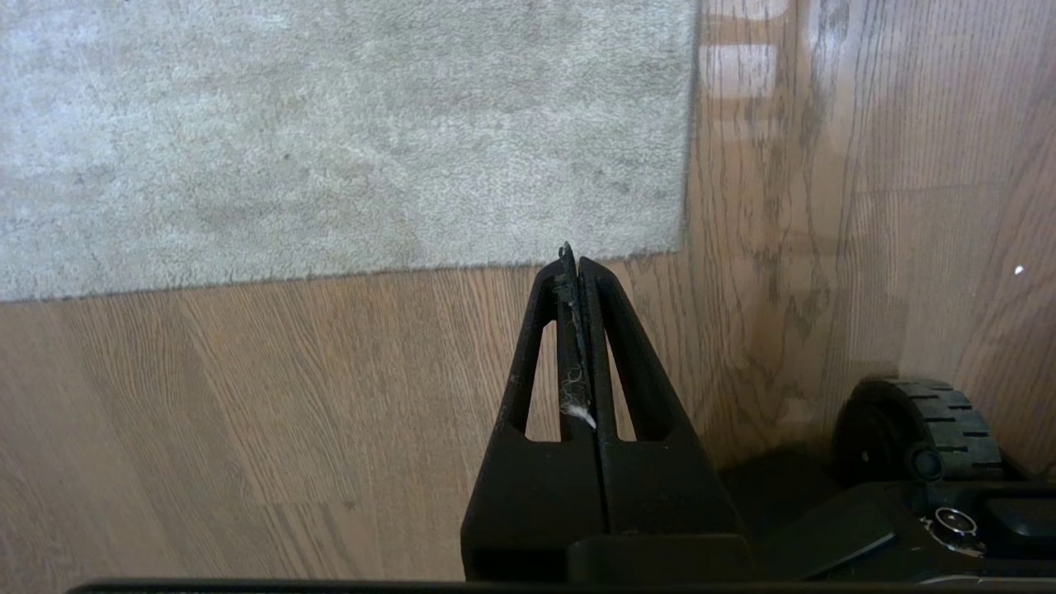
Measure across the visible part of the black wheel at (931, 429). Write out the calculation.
Real span ≈ 13.3 cm
Endpoints: (834, 433), (989, 428)
Span in the image = √((989 − 834)² + (433 − 428)²) = 155 px
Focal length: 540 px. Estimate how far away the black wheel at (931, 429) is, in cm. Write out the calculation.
Distance = focal length × real span ÷ span in the image = 540 × 13.3 ÷ 155 = 46.3 cm
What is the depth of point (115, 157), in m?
0.461
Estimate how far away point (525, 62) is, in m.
0.419
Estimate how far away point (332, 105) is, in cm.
43.7
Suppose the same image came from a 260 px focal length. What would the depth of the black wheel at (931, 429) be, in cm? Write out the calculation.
Distance = focal length × real span ÷ span in the image = 260 × 13.3 ÷ 155 = 22.3 cm
